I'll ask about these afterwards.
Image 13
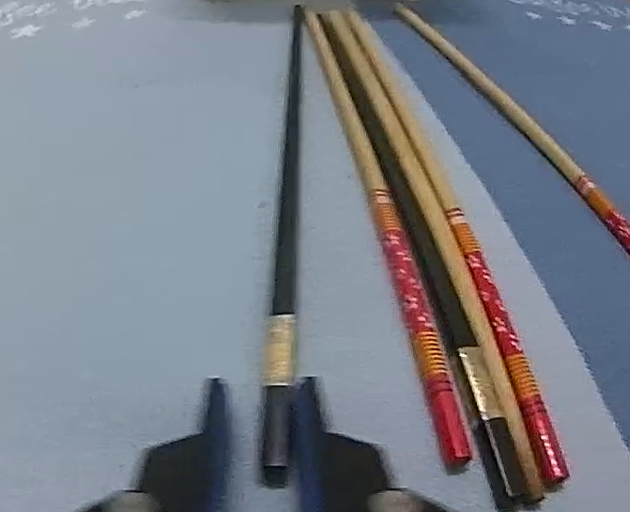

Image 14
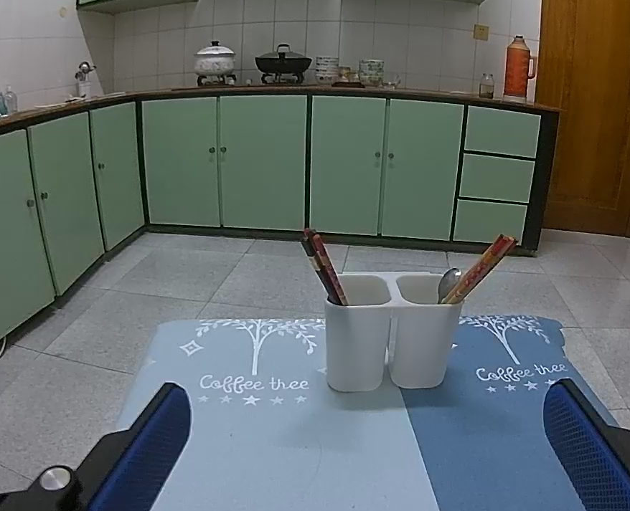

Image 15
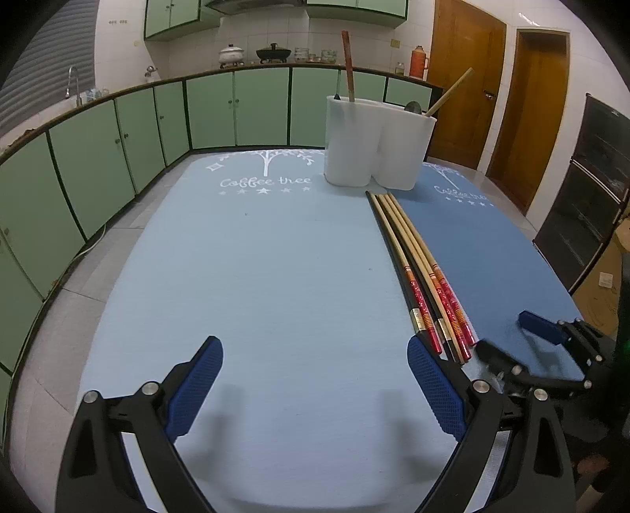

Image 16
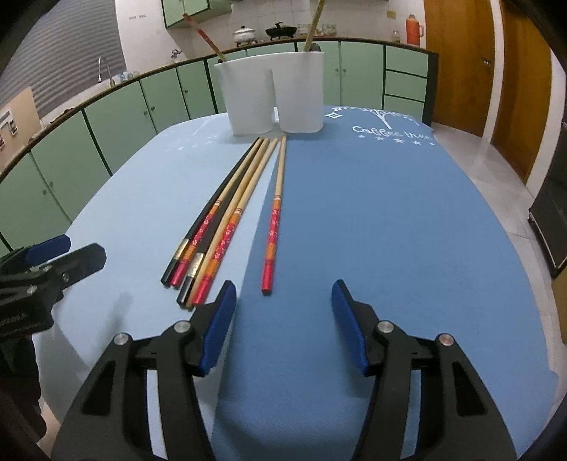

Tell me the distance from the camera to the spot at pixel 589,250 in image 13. about 6.9 inches
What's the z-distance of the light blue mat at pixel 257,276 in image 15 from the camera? about 7.8 inches
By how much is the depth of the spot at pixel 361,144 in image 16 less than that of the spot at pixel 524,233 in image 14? 71.1 inches
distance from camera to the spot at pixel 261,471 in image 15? about 3.8 inches
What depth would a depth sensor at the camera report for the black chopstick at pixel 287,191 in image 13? about 6.9 inches
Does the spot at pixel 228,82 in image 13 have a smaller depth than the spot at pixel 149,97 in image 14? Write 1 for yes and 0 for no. 1
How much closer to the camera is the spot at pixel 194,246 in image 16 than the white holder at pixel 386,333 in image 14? 12.3 inches
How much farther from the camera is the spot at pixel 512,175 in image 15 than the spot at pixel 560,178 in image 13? 63.8 inches
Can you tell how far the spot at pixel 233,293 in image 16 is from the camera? about 4.6 inches
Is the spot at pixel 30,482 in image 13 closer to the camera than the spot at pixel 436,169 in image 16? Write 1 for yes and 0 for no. 1
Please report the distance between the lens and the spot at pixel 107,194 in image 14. about 77.8 inches
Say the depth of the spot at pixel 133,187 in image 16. about 9.9 inches
